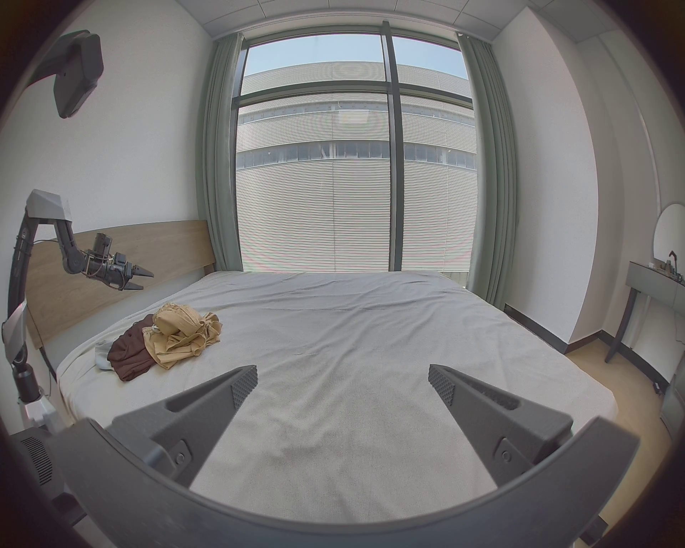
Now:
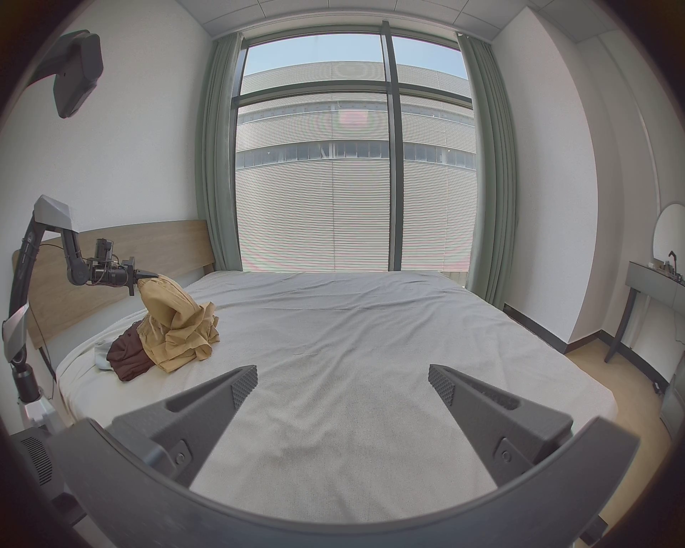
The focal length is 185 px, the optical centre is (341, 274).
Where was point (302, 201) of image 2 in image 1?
[302, 201]
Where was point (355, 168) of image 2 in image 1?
[356, 168]
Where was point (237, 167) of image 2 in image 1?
[237, 167]
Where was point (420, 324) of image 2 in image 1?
[420, 325]
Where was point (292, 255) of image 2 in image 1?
[293, 255]
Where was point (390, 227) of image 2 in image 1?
[390, 227]
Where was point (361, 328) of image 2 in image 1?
[361, 328]
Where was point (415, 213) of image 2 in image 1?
[415, 213]
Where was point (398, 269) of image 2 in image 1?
[399, 269]
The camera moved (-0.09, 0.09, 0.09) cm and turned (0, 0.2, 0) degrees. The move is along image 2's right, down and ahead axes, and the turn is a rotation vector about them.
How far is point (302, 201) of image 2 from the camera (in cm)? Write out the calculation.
Same point in image 1: (302, 201)
Lens distortion: small
Without the rotation = (302, 201) rotated by (0, -0.2, 0) degrees = (301, 201)
Shift in x = 301 - 302 = -1 px, too small to triangulate
Depth by eye ~ 149.4 cm
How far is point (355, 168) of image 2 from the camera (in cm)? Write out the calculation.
Same point in image 1: (356, 168)
Lens distortion: too large to triangulate
Depth by eye ~ 142.6 cm
